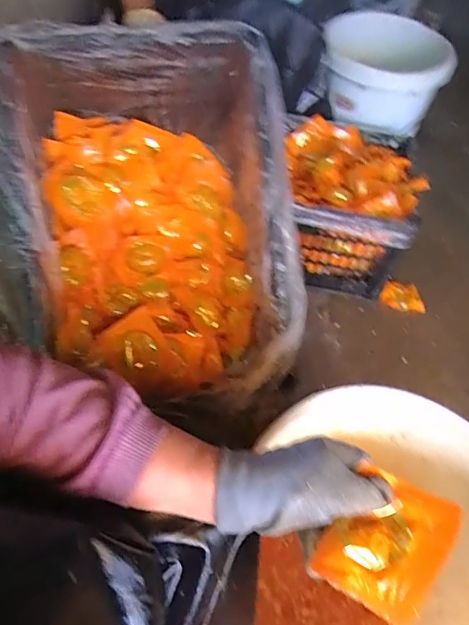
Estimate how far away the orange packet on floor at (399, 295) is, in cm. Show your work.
Endpoints: (378, 299), (425, 306)
Actual span: about 11.4 cm
Span in the image = sqrt((425 - 378)^2 + (306 - 299)^2) = 48 px
Focal length: about 420 px
Depth = focal length * actual span / span in the image = 420 * 11.4 / 48 = 99.8 cm
